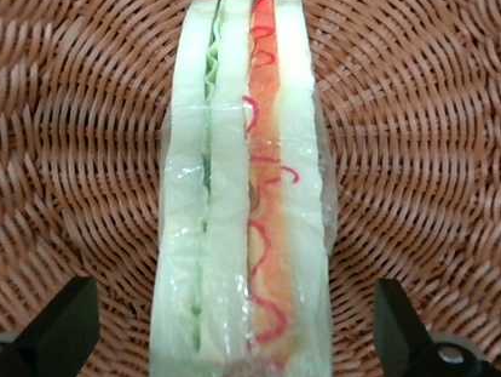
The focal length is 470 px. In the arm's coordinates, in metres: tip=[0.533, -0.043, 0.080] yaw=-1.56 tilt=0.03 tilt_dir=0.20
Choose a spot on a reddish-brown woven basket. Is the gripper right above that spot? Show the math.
Reddish-brown woven basket: pixel (473, 35)
Going straight down, the gripper lands at: (239, 286)
Error right in the picture ≈ 0.105 m
Error up in the picture ≈ 0.089 m
Picture right, in the arm's axes = (cos(yaw), sin(yaw)) = (cos(-1.56), sin(-1.56)) = (0.011, -1.000)
Picture up, in the arm's axes = (-sin(yaw), cos(yaw)) = (1.000, 0.011)
Move = error right × picture right + error up × picture up = 0.105 × (0.011, -1.000) + 0.089 × (1.000, 0.011) = (0.090, -0.104) m
Goal = tip + move = (0.533, -0.043) + (0.090, -0.104) = (0.623, -0.147) m
Length of the move = √(0.090² + (-0.104)²) = 0.138 m
Lined up (within 0.02 m)? 0.138 ≥ 0.02, so no
